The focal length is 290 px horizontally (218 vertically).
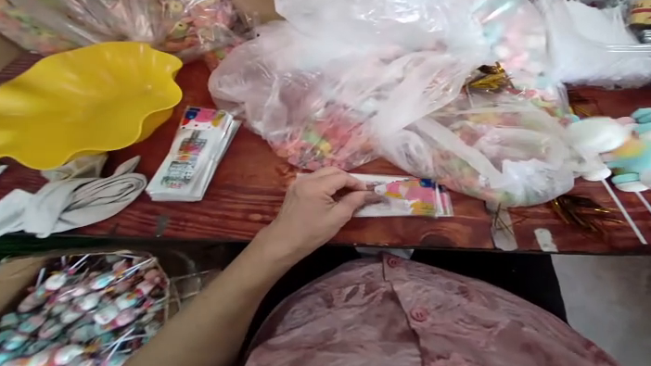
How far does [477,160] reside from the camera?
299 mm

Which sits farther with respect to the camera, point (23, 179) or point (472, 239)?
point (23, 179)

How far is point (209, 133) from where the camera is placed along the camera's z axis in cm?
38.4

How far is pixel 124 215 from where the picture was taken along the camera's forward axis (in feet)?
1.356

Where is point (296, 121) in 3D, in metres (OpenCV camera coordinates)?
(-0.037, -0.103, 0.354)

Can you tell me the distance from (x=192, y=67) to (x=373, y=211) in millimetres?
425

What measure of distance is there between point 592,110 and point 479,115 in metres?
0.189

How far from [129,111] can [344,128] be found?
35.2 cm

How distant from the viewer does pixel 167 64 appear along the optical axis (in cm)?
38.8

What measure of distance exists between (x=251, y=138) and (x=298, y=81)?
147mm

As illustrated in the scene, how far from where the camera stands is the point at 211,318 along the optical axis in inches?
11.63

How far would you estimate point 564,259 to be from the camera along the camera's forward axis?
0.868m

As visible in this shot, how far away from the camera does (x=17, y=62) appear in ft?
1.578

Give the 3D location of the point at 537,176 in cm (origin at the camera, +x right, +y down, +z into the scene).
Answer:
(21.4, -0.9, 29.1)

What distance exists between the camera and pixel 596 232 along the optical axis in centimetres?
33.6

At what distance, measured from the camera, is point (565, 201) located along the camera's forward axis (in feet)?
1.097

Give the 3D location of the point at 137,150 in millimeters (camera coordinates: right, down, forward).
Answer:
(-271, -66, 432)

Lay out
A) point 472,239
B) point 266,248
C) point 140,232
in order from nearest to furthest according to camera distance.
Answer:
1. point 266,248
2. point 472,239
3. point 140,232

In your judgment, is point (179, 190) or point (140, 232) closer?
point (179, 190)

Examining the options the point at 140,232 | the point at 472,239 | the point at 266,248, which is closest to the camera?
the point at 266,248

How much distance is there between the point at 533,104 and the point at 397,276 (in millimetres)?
312

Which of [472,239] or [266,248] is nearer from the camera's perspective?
[266,248]

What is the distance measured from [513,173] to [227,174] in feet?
1.104
